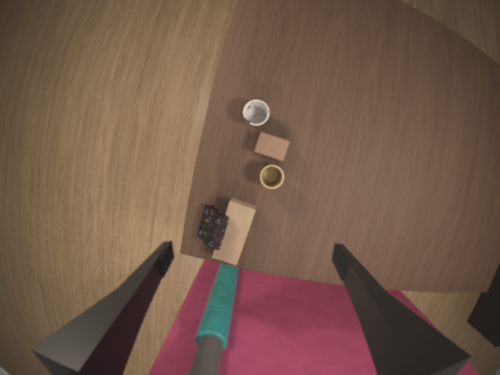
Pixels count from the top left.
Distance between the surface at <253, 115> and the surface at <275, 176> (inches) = 6
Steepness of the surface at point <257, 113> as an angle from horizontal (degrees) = 0
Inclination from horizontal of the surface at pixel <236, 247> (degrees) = 0
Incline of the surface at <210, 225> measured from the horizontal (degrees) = 51
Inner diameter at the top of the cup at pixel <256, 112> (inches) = 2
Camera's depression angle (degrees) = 82
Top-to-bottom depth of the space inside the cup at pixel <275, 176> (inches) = 2
